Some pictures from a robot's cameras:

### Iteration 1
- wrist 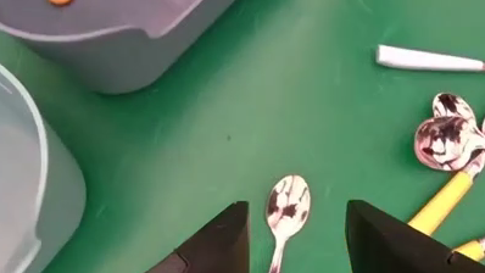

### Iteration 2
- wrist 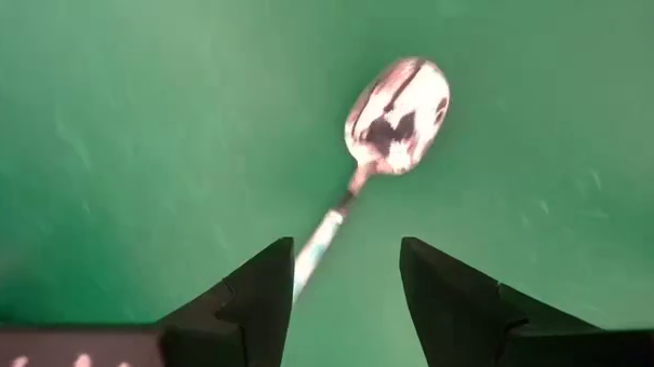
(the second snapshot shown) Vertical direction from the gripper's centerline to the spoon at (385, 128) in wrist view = Up.
